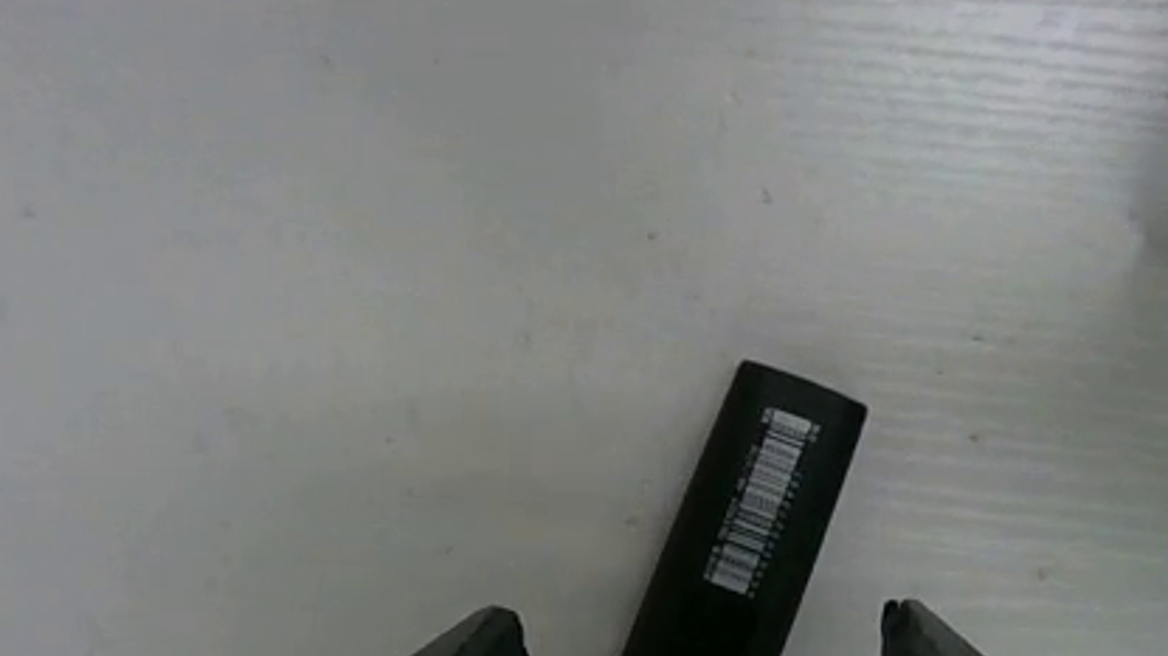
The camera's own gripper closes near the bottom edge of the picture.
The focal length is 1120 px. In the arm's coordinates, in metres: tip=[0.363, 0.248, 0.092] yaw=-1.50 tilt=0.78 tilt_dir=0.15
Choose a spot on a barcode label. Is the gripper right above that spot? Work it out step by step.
Barcode label: pixel (761, 491)
Spot straight below the gripper: (731, 570)
Offset right in the image ~ 0.005 m
Offset up in the image ~ 0.014 m
Image right, in the arm's axes = (cos(yaw), sin(yaw)) = (cos(-1.50), sin(-1.50)) = (0.071, -0.997)
Image up, in the arm's axes = (-sin(yaw), cos(yaw)) = (0.997, 0.071)
Move = offset right * image right + offset up * image up = 0.005 * (0.071, -0.997) + 0.014 * (0.997, 0.071) = (0.014, -0.004) m
Target = tip + move = (0.363, 0.248) + (0.014, -0.004) = (0.377, 0.244) m
Length of the move = sqrt(0.014**2 + (-0.004)**2) = 0.015 m
Lined up (within 0.02 m)? 0.015 < 0.02, so yes
